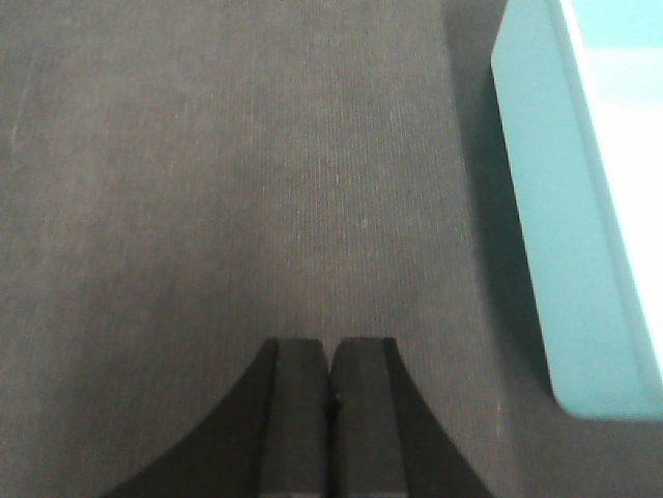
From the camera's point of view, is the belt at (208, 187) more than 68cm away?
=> No.
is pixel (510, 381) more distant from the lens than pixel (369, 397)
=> Yes.
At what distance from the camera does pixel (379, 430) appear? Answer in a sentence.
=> The range from the camera to pixel (379, 430) is 7.7cm.
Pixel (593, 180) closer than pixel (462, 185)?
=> Yes.
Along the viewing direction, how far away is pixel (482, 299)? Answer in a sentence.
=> Measured from the camera, pixel (482, 299) is 27.0cm away.
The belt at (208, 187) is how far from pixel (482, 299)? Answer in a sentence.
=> The straight-line distance between pixel (482, 299) and the belt at (208, 187) is 16.2cm.
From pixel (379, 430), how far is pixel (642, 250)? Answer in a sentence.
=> The actual distance between pixel (379, 430) and pixel (642, 250) is close to 26.6cm.
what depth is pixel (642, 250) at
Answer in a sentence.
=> The z-distance from the camera to pixel (642, 250) is 28.3cm.
